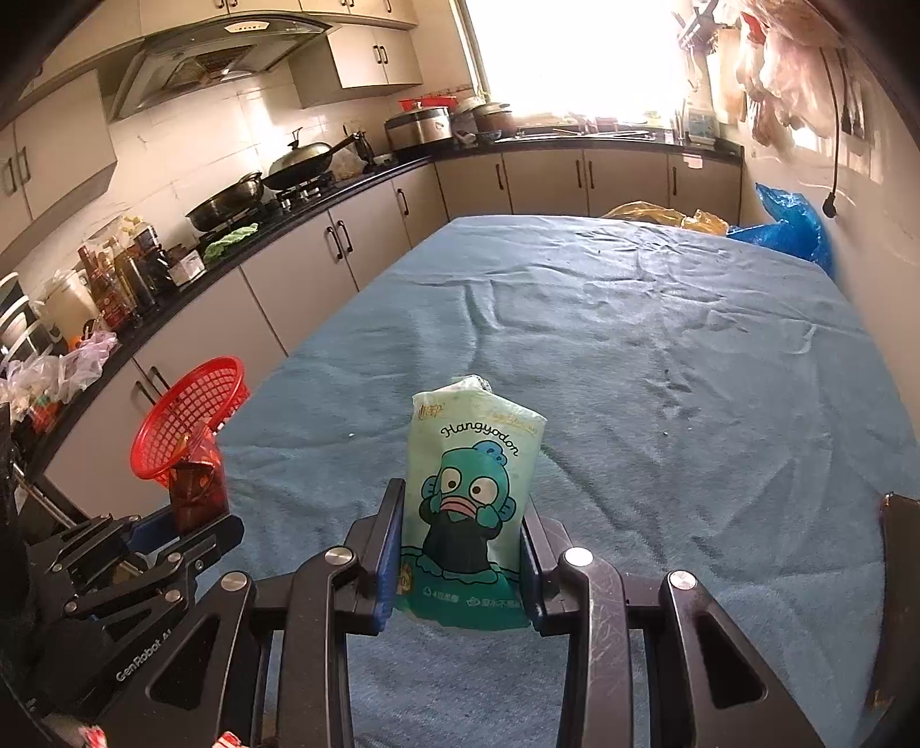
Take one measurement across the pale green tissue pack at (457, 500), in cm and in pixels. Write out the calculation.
Physical size ≈ 3.7 cm
Edges: (404, 497), (526, 506)
Size in pixels = √((526 − 404)² + (506 − 497)²) = 122 px
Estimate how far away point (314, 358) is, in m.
0.35
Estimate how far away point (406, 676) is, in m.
0.13
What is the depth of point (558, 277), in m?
0.38
